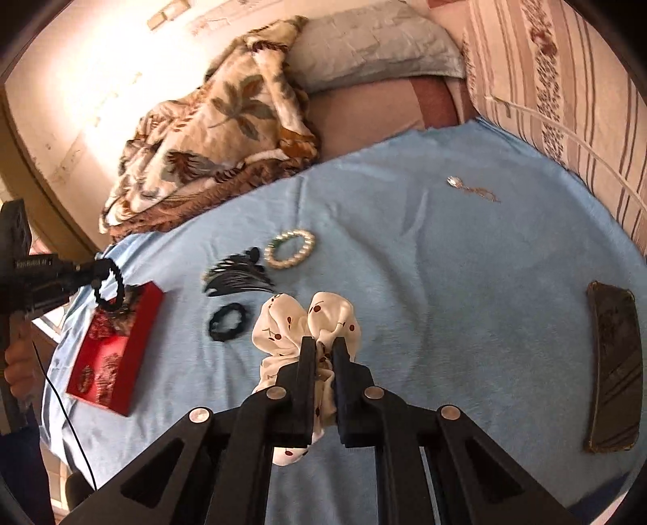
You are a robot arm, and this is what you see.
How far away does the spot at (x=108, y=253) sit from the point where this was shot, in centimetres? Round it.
65 cm
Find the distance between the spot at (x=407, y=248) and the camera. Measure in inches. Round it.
10 in
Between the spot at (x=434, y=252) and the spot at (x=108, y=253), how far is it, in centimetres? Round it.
97 cm
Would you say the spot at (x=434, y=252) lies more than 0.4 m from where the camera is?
No
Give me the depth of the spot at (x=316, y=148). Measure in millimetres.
490 mm
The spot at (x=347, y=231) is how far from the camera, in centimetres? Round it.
31 cm
